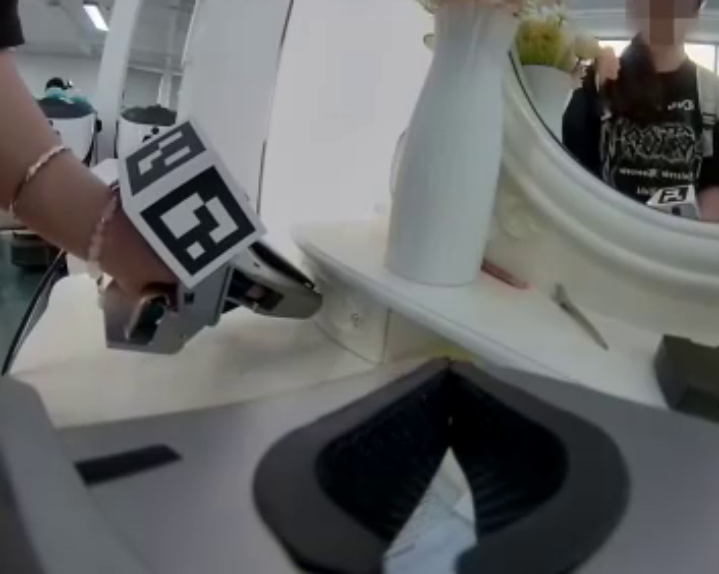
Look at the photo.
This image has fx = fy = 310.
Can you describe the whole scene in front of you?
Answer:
I'm looking at a white dressing table with a tall white vase of flowers beside a round-framed mirror. On the left, a person's arm holds a grey device with black-and-white square markers, and the mirror reflects someone in a black printed top. A few small items lie on the tabletop, including a dark block on the right.
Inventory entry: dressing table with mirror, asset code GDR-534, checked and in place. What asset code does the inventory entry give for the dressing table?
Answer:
The asset code given is GDR-534.
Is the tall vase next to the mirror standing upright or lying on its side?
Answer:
The vase is standing upright.
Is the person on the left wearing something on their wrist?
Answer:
Yes, bracelets.
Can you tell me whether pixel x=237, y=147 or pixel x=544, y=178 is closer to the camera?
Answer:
pixel x=544, y=178
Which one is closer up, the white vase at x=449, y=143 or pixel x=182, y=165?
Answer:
pixel x=182, y=165
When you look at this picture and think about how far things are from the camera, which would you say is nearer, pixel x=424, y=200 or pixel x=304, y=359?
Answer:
pixel x=424, y=200
